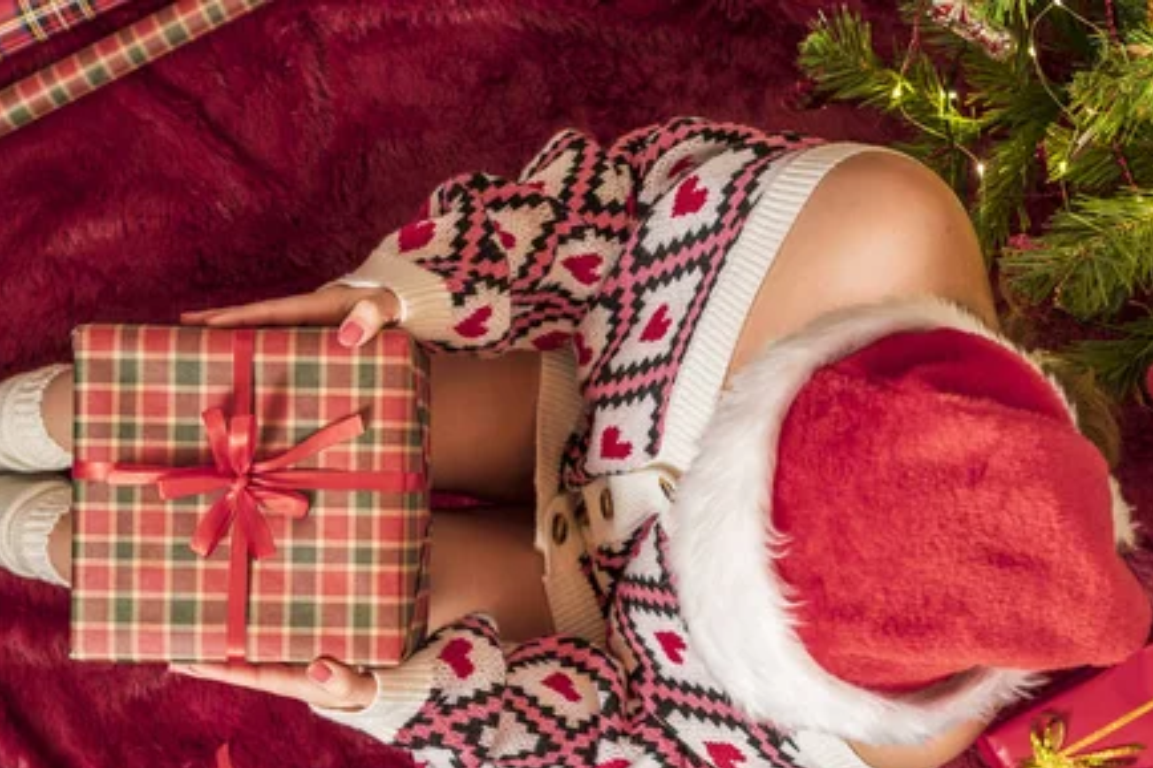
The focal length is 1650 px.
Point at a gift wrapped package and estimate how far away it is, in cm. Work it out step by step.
Position in the image: (248, 495)
Edge pixels: (75, 479), (429, 511)
Size in the image = sqrt((429 - 75)**2 + (511 - 479)**2) = 355 px
Actual size ~ 26.8 cm
Distance from the camera = focal length * actual size / size in the image = 1650 * 26.8 / 355 = 124.6 cm
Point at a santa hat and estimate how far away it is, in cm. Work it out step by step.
Position in the image: (899, 530)
Edge pixels: (670, 519), (1127, 540)
Size in the image = sqrt((1127 - 670)**2 + (540 - 519)**2) = 457 px
Actual size ~ 26.7 cm
Distance from the camera = focal length * actual size / size in the image = 1650 * 26.7 / 457 = 96.4 cm
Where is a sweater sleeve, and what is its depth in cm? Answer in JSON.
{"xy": [527, 724], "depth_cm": 133.6}
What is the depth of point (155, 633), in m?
1.25
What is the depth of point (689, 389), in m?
1.18
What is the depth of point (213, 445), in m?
1.23
